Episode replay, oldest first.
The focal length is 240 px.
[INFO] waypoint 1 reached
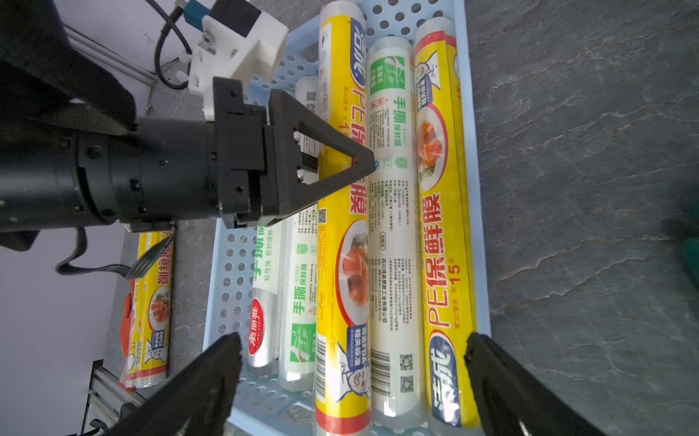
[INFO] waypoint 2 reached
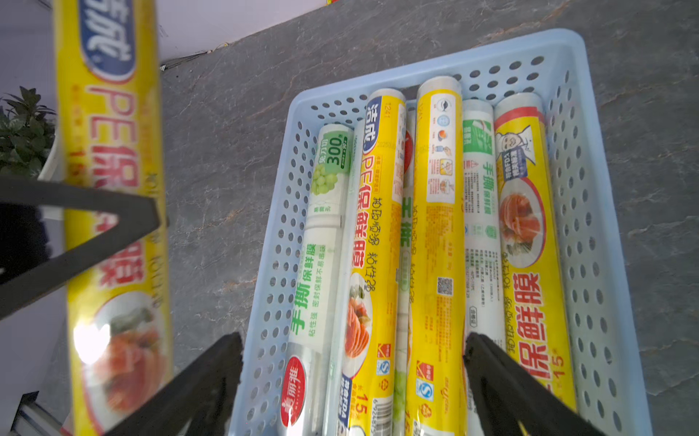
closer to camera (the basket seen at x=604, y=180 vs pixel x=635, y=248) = the basket seen at x=604, y=180
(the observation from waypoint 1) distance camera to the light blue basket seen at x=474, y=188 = 14 centimetres
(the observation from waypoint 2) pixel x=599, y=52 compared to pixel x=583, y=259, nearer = pixel x=583, y=259
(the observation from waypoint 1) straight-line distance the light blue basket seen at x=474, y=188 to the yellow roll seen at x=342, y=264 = 9 centimetres
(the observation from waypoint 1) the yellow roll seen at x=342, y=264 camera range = 17 centimetres
